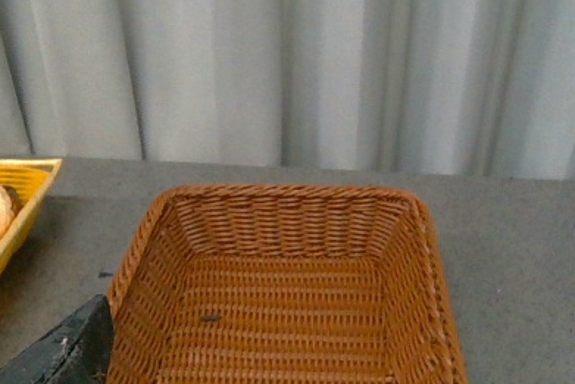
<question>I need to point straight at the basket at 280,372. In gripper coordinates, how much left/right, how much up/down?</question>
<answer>1.9 centimetres to the left / 26.5 centimetres down.</answer>
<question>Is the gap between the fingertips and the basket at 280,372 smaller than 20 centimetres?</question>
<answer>No.</answer>
